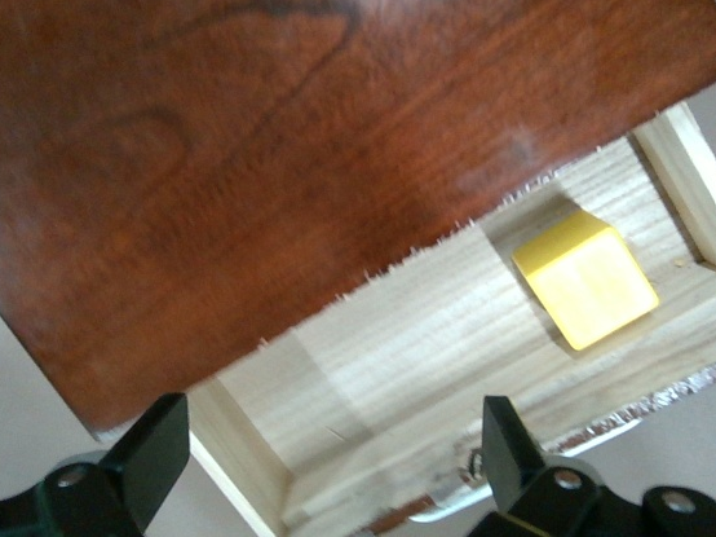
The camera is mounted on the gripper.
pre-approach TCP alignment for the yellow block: right by 116 millimeters, then up by 36 millimeters
